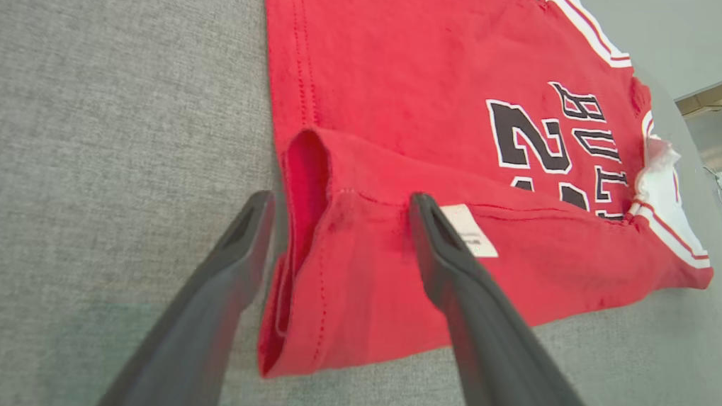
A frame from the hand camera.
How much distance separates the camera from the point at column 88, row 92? 10.3 centimeters
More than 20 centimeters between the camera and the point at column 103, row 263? Nope
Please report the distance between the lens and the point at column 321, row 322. 12.4 centimeters
